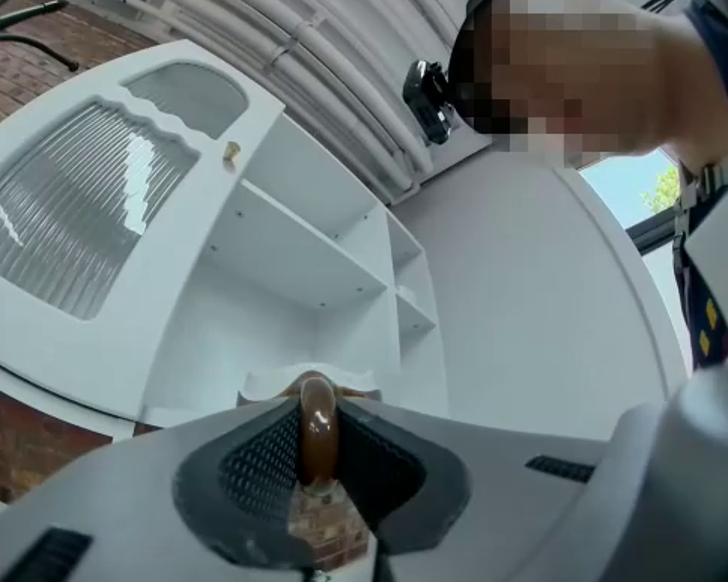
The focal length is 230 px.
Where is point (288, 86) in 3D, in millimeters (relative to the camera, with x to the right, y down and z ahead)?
(-325, -1015, 843)

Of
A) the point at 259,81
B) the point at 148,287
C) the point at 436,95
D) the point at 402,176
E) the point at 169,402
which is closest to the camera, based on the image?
the point at 148,287

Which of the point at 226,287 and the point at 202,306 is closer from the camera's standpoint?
the point at 202,306

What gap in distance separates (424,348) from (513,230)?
0.769m

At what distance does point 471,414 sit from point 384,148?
4.365 ft

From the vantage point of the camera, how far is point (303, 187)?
0.631 metres

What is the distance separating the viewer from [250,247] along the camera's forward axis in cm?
40.6

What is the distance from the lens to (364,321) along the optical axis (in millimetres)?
545

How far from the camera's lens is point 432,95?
0.225 metres

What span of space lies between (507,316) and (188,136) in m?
1.129

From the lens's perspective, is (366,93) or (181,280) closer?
(181,280)

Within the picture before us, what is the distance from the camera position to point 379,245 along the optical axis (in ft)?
2.084

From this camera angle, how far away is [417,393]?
67.6 centimetres

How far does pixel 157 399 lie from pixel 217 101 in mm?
557

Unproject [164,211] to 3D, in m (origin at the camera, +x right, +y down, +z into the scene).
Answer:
(-0.198, -0.083, 0.168)

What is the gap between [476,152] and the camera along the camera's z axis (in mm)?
1340

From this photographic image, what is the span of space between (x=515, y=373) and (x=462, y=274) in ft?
1.675

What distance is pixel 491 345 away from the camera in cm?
90.4

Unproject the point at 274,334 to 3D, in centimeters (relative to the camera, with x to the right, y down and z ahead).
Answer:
(-21.8, 11.0, 52.3)

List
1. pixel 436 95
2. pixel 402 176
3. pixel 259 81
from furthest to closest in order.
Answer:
pixel 402 176, pixel 259 81, pixel 436 95

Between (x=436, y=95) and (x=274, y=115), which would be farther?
(x=274, y=115)

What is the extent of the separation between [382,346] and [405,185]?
114.8 centimetres

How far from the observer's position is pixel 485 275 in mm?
1038
